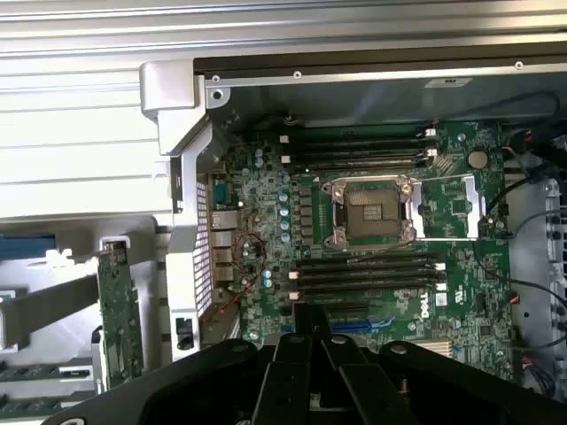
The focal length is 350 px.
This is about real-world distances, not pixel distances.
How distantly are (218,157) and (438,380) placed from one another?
0.807ft

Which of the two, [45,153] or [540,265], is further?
[45,153]

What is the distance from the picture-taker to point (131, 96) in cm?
38.3

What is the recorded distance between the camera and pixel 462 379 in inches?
3.48

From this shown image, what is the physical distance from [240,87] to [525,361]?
39.2cm

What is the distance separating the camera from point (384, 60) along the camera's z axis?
212 mm

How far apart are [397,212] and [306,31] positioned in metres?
0.218

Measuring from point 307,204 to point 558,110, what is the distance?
25.0cm

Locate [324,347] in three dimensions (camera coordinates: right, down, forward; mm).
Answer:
(13, 41, 110)

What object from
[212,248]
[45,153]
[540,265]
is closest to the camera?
[212,248]

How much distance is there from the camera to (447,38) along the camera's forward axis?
370 millimetres

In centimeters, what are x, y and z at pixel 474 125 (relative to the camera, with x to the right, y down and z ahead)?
(20.1, -9.6, 36.2)

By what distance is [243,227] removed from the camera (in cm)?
36.3

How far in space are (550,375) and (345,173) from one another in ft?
0.972

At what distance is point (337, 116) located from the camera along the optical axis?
327 mm

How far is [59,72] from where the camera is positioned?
0.383 meters

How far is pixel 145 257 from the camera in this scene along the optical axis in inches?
14.77

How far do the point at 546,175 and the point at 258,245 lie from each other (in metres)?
0.301

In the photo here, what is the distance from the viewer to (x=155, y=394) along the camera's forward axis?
0.264ft

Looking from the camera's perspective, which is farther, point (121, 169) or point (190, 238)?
point (121, 169)

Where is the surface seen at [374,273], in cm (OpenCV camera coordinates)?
(9.4, 5.9, 36.0)

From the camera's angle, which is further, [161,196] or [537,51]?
[161,196]

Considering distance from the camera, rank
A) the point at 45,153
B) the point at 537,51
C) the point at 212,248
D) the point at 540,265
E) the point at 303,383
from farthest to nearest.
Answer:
the point at 45,153 > the point at 540,265 > the point at 212,248 > the point at 537,51 > the point at 303,383
